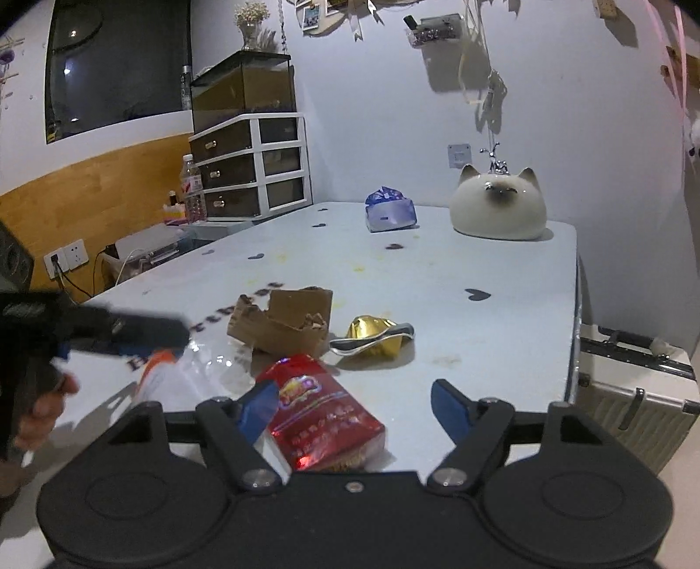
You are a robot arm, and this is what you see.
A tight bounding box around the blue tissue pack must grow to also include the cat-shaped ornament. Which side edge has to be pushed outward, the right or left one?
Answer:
Right
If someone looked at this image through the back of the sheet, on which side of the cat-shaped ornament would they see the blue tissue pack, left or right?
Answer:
Right
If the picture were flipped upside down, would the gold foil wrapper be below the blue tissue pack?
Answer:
No
